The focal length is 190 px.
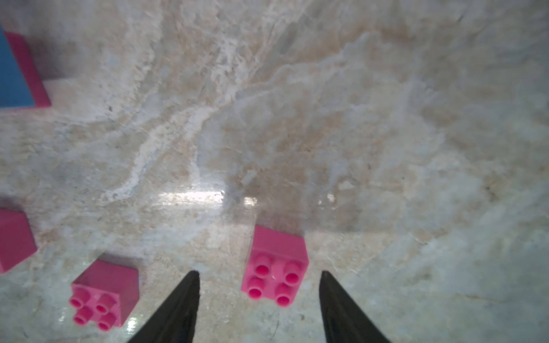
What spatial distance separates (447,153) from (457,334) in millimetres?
133

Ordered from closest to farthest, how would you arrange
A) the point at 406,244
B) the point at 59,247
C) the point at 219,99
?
the point at 219,99, the point at 406,244, the point at 59,247

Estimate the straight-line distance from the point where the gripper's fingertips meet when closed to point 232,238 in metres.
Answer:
0.037

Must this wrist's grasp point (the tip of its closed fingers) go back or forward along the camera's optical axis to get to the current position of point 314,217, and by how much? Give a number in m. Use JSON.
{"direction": "forward", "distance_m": 0.020}

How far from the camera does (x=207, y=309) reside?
0.488 ft

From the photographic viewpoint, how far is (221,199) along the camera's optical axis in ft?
0.379

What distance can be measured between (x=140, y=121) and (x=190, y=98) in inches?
1.22

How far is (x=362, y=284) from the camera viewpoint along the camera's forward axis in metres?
0.130

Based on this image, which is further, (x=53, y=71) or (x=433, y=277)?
(x=433, y=277)

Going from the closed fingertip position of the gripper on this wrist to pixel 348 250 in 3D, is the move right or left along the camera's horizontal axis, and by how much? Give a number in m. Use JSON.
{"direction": "right", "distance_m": 0.053}

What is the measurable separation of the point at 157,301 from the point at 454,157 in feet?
0.699

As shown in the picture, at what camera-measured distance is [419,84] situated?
88 mm

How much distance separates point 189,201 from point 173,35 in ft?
0.266

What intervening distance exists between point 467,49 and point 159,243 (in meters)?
0.190

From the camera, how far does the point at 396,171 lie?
102 millimetres

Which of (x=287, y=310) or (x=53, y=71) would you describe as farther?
(x=287, y=310)

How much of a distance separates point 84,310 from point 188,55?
6.35 inches

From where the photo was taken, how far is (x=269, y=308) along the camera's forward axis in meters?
0.144

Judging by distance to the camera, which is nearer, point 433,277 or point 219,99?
point 219,99

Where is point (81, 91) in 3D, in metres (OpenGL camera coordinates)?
(-0.094, 0.039, -0.100)

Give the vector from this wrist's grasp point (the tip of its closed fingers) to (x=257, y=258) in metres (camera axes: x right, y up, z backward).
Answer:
(-0.004, 0.008, -0.007)

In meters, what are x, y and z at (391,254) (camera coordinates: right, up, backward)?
(0.080, -0.048, -0.120)

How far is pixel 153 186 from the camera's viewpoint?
0.380 feet

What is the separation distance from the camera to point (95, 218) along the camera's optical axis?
0.416 ft

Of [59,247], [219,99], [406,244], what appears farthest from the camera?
[59,247]

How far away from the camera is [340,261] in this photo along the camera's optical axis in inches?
4.89

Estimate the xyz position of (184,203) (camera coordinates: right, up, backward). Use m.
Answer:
(-0.049, -0.018, -0.118)
